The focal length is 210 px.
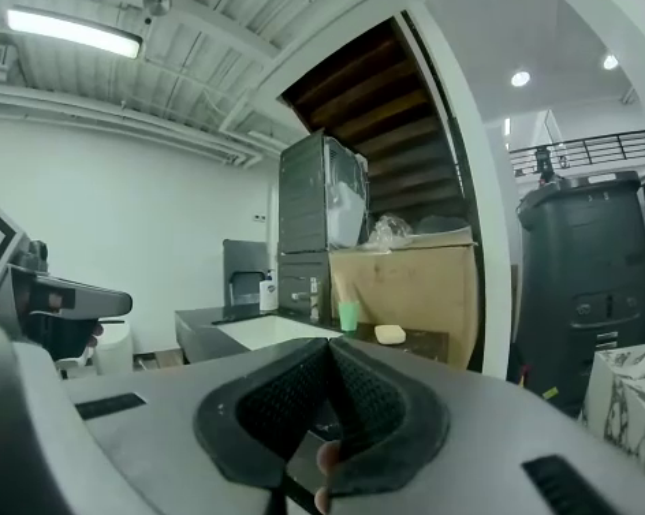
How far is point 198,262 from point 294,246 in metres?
1.660

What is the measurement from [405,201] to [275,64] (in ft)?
6.575

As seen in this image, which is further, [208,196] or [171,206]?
[208,196]

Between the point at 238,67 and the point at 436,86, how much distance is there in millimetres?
1957

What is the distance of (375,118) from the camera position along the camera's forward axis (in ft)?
5.476

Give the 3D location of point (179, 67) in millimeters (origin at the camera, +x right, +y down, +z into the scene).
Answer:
(-1386, -1759, 1261)

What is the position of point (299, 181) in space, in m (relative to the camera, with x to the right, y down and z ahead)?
(-0.161, -0.538, 1.394)

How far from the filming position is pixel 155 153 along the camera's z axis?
6.360 feet

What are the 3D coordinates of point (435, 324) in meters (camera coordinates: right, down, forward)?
(0.348, 0.214, 0.590)

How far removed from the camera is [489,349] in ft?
2.036

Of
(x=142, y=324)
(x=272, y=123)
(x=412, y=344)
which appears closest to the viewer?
(x=412, y=344)

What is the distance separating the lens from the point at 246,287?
266.8 centimetres

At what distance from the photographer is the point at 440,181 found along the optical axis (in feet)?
6.317

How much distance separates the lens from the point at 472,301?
0.537 metres

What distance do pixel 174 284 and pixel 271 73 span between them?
7.994ft

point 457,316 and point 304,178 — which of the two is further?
point 304,178

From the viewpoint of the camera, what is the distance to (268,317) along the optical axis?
0.937 metres

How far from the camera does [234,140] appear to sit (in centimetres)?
232.3

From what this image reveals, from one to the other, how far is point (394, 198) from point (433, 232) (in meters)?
1.192

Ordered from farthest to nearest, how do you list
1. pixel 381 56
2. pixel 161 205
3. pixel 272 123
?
pixel 272 123, pixel 161 205, pixel 381 56

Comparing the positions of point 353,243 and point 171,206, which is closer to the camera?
point 353,243

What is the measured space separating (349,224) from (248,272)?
72.63 inches

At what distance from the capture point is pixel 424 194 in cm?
220.5
